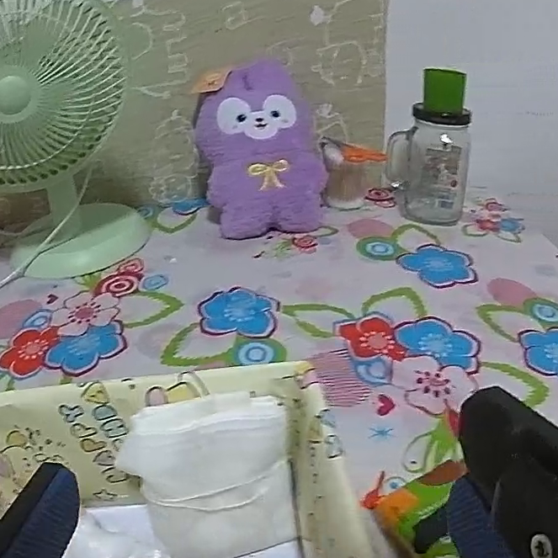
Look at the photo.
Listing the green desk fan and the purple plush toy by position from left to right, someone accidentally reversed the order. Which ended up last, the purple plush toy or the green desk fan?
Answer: the green desk fan
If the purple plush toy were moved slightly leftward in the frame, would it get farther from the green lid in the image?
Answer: yes
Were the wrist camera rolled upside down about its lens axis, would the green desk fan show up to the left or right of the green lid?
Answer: right
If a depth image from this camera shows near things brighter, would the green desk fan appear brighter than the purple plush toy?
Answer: yes
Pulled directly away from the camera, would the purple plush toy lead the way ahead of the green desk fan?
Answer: yes
